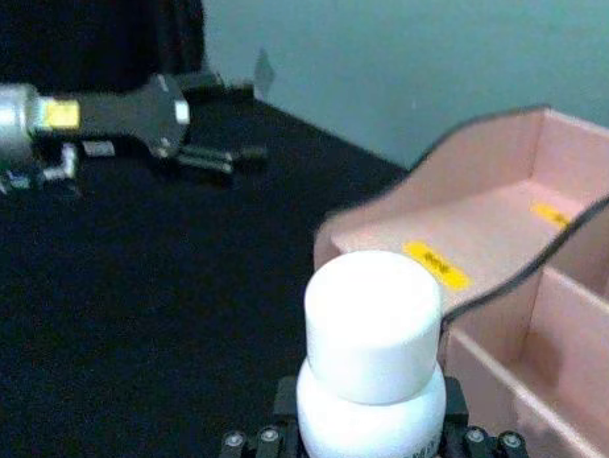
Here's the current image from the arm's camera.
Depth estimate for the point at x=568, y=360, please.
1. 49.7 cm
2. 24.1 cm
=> 2. 24.1 cm
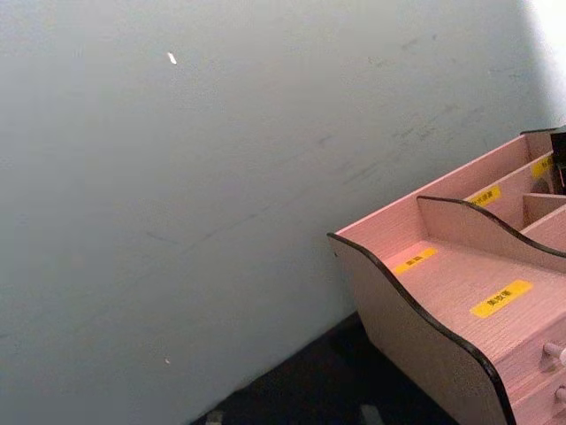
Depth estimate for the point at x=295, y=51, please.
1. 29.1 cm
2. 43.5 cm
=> 2. 43.5 cm
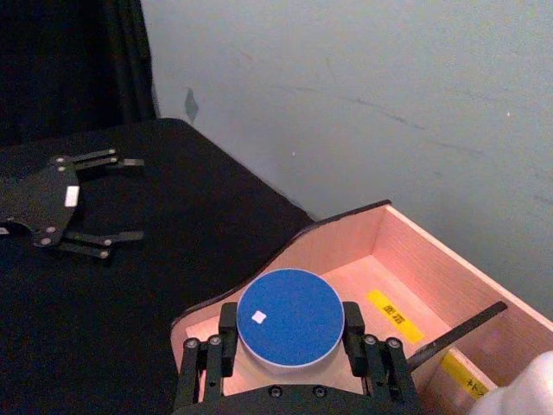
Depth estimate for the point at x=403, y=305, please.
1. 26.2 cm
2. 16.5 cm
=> 1. 26.2 cm
